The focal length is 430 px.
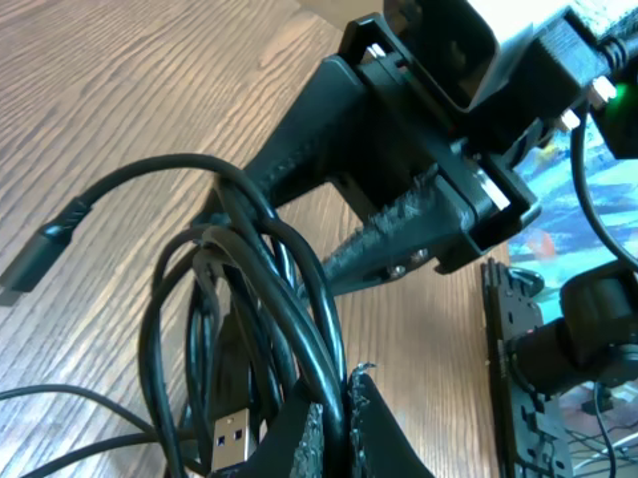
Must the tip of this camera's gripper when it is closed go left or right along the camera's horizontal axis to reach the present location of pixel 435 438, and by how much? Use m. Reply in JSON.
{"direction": "right", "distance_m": 0.097}

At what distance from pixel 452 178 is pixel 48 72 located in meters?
0.416

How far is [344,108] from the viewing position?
150 mm

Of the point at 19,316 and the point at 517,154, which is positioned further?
the point at 19,316

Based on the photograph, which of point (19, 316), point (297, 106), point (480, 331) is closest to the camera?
point (297, 106)

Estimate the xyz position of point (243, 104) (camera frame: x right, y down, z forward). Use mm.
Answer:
(-88, -159, 514)

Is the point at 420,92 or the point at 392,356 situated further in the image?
the point at 392,356

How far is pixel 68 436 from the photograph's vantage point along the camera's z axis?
0.844ft

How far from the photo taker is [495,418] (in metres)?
0.413

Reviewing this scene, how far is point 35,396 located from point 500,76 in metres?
0.295

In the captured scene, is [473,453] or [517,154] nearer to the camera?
[517,154]

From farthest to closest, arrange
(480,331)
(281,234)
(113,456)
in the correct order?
(480,331) > (113,456) > (281,234)

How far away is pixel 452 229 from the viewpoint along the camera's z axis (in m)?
0.139

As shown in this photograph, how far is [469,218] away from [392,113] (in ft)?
0.148

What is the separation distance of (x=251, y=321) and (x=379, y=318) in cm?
32.5

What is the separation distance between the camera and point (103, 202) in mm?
356

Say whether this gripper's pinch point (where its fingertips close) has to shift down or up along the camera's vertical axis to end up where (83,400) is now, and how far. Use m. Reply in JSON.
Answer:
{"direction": "down", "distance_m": 0.065}

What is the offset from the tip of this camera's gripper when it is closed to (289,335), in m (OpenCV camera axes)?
(-0.010, -0.015, -0.010)

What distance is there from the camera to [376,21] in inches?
6.32

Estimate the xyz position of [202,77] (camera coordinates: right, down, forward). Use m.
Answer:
(-0.134, -0.187, 0.507)

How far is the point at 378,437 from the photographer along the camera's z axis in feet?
0.218

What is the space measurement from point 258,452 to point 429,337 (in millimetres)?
399

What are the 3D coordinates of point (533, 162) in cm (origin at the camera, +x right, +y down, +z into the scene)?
(46.2, -16.5, 90.3)

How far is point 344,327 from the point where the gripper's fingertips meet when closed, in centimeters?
30.4

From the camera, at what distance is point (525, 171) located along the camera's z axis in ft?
3.032

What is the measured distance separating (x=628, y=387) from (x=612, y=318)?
4.583ft

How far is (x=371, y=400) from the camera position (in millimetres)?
78
